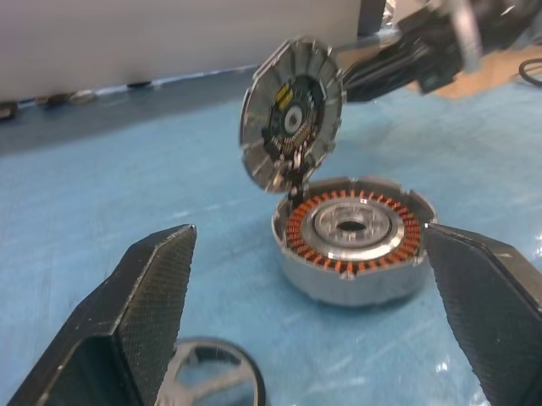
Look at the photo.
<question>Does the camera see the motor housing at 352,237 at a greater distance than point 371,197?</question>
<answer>nope</answer>
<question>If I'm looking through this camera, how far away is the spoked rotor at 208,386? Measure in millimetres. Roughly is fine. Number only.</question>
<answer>146</answer>
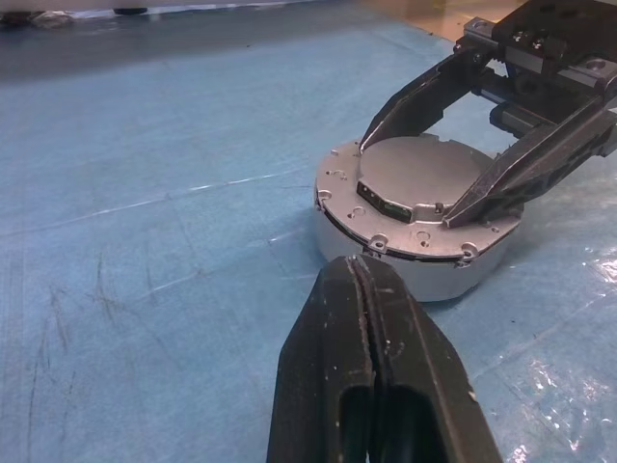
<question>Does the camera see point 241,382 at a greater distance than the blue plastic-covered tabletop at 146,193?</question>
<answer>nope</answer>
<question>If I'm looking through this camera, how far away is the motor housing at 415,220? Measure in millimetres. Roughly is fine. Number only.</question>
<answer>157</answer>
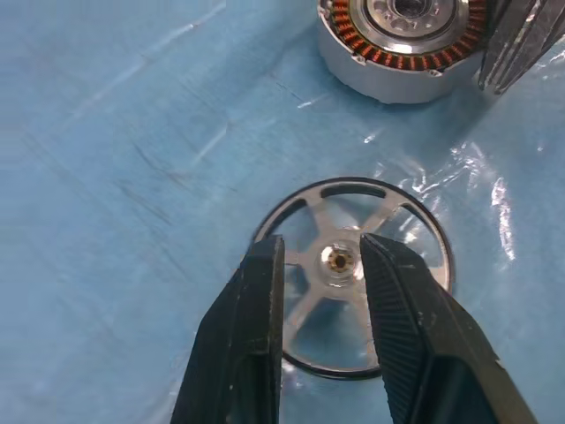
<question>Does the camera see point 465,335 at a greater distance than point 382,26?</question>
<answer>nope</answer>
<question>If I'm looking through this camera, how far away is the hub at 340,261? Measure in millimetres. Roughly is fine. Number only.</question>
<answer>147</answer>
